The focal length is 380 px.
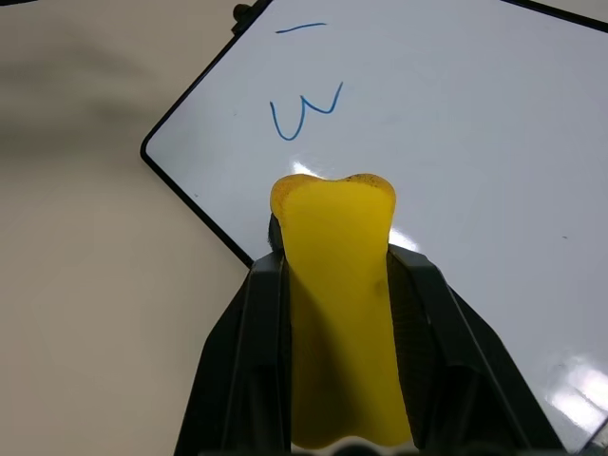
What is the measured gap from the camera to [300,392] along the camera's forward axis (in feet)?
0.284

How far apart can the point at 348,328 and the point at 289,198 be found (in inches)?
1.38

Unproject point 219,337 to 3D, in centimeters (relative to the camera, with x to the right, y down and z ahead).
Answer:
(-1.4, 2.0, 6.7)

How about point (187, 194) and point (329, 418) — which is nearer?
point (329, 418)

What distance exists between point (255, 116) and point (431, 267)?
17.2cm

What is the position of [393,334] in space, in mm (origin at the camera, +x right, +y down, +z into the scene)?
(23, 26, 89)

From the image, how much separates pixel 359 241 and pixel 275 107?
0.154 metres

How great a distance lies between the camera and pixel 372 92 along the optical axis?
21.4 centimetres

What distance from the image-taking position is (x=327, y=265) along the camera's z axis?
0.299 feet

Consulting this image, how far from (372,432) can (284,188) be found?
0.063 meters

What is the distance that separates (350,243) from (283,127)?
14.2 centimetres

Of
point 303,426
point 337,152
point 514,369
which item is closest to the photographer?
point 514,369

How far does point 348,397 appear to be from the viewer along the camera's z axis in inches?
3.45

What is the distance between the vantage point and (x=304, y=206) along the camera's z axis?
94mm

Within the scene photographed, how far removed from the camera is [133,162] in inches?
9.89

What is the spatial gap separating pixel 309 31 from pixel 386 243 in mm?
187

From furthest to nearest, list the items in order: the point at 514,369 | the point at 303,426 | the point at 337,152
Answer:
the point at 337,152, the point at 303,426, the point at 514,369

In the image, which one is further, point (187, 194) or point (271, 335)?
point (187, 194)

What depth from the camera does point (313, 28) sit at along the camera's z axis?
0.233m

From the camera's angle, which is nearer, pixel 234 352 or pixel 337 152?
pixel 234 352

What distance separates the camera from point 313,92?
0.220m

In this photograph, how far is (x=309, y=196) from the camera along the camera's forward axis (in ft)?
0.312

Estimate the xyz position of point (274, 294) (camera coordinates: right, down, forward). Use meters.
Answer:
(-0.005, 0.013, 0.075)
